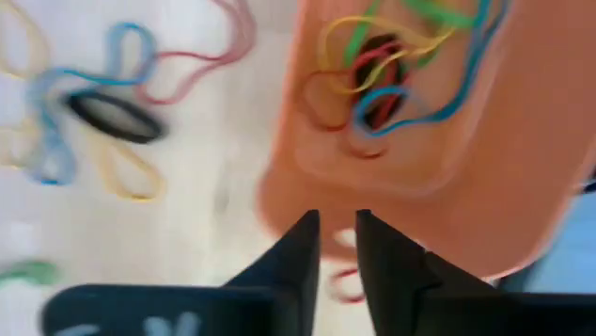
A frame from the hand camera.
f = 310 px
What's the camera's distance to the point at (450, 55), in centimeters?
19.0 centimeters

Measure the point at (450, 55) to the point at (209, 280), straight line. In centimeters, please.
24.3 centimeters

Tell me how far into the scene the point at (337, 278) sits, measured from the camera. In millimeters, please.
250 millimeters

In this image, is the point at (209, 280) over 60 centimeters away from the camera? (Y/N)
N

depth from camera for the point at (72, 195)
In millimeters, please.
226 millimeters

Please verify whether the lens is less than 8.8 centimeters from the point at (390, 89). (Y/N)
N

